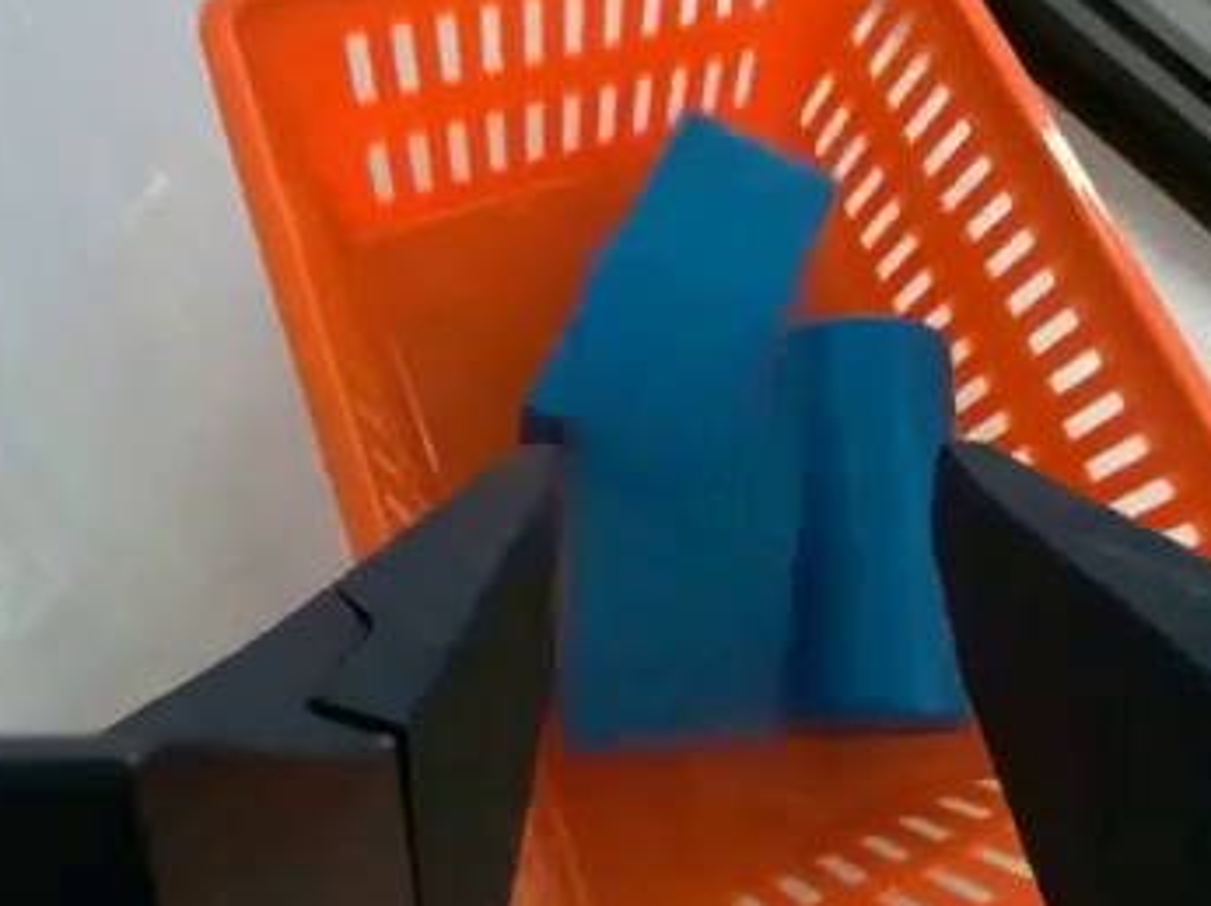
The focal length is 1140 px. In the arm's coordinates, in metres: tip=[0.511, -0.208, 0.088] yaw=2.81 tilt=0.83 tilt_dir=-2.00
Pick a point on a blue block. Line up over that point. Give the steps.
Blue block: at (873, 645)
Where the gripper would land: (703, 617)
Offset right in the image ≈ 0.025 m
Offset up in the image ≈ -0.002 m
Image right, in the arm's axes = (cos(yaw), sin(yaw)) = (cos(2.81), sin(2.81)) = (-0.946, 0.326)
Image up, in the arm's axes = (-sin(yaw), cos(yaw)) = (-0.326, -0.946)
Move = offset right * image right + offset up * image up = 0.025 * (-0.946, 0.326) + (-0.002) * (-0.326, -0.946) = (-0.023, 0.010) m
New position = tip + move = (0.511, -0.208) + (-0.023, 0.010) = (0.488, -0.198) m
Distance to move = sqrt((-0.023)^2 + 0.010^2) = 0.025 m
Already lined up (within 0.02 m)? 0.025 >= 0.02, so no
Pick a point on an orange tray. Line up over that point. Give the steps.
Orange tray: at (460, 75)
Where the gripper would land: (703, 617)
Offset right in the image ≈ -0.040 m
Offset up in the image ≈ 0.087 m
Image right, in the arm's axes = (cos(yaw), sin(yaw)) = (cos(2.81), sin(2.81)) = (-0.946, 0.326)
Image up, in the arm's axes = (-sin(yaw), cos(yaw)) = (-0.326, -0.946)
Move = offset right * image right + offset up * image up = -0.040 * (-0.946, 0.326) + 0.087 * (-0.326, -0.946) = (0.009, -0.095) m
New position = tip + move = (0.511, -0.208) + (0.009, -0.095) = (0.520, -0.303) m
Distance to move = sqrt(0.009^2 + (-0.095)^2) = 0.095 m
Already lined up (within 0.02 m)? 0.095 >= 0.02, so no
